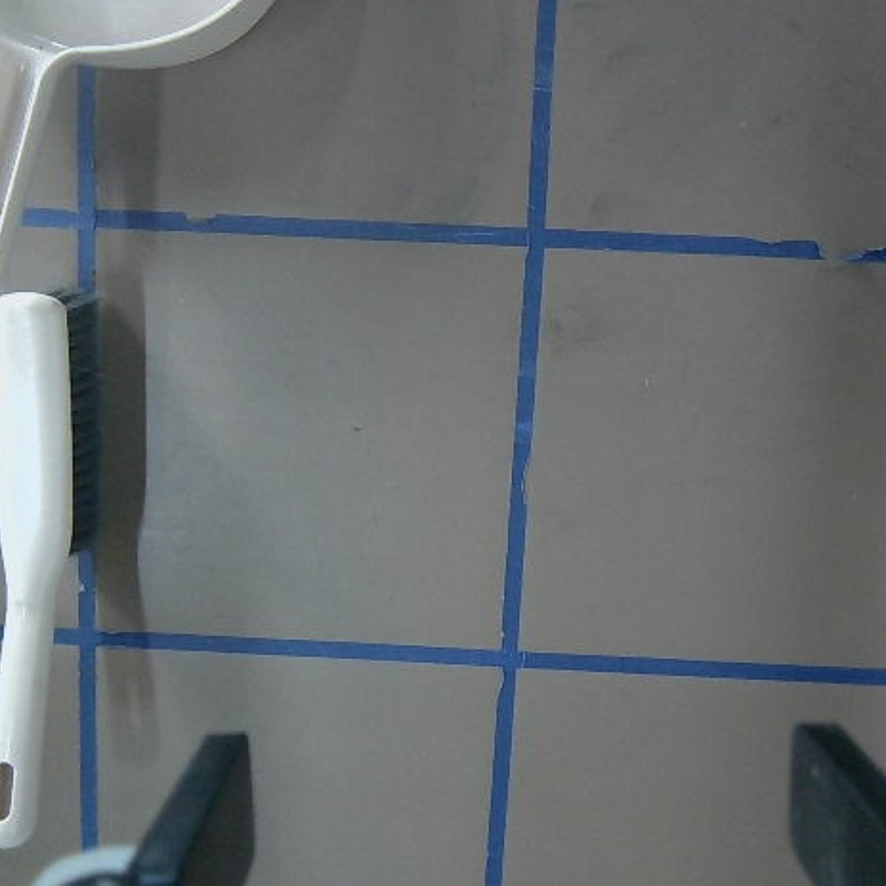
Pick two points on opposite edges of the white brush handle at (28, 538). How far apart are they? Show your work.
True size ≈ 27.3 cm
Opposite edges: (23, 841), (33, 295)
Size in the image = √((33 - 23)² + (841 - 295)²) = 546 px
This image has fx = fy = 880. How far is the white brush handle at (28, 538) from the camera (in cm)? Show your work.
Depth = focal length · true size / size in the image = 880 · 27.3 / 546 = 44.0 cm
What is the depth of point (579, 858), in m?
0.524
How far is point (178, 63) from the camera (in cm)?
46.3
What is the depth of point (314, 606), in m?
0.507
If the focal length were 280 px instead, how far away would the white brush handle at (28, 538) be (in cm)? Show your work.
Depth = focal length · true size / size in the image = 280 · 27.3 / 546 = 14.0 cm
